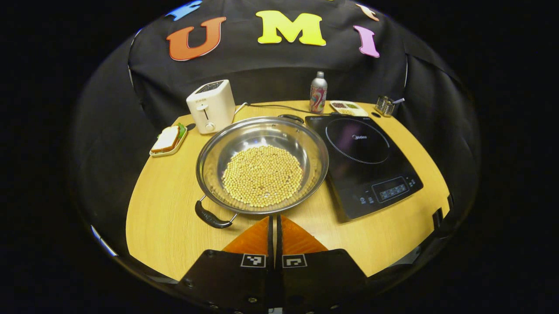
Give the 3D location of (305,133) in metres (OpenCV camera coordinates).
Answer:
(0.059, -0.063, 0.289)

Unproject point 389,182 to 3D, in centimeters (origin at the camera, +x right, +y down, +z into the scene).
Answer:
(22.0, 5.2, 20.7)

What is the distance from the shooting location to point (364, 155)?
0.26m

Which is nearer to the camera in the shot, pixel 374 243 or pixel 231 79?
pixel 374 243

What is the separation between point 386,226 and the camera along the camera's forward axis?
7.06 inches

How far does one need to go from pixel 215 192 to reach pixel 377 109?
2.292 ft

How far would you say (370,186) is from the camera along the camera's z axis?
208 mm

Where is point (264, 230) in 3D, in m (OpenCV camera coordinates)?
(-0.013, 0.076, 0.116)

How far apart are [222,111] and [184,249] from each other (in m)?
0.41

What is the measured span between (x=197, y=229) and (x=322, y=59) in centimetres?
86.8

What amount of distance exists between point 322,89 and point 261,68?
33.3 centimetres

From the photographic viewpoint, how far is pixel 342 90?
0.66 m

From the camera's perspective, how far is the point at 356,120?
0.36 meters

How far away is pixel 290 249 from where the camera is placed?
83mm

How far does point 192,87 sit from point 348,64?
0.83 meters

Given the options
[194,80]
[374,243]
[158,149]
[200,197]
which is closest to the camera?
[374,243]

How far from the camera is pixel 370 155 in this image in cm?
26.0

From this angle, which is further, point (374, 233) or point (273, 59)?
point (273, 59)

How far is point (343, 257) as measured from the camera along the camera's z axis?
0.06 m

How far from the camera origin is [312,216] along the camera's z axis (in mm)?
221

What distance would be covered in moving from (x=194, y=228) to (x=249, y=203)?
0.13 metres

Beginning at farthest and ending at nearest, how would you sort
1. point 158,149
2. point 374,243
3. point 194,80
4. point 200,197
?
point 194,80 → point 158,149 → point 200,197 → point 374,243

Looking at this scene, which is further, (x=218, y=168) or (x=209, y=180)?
(x=218, y=168)
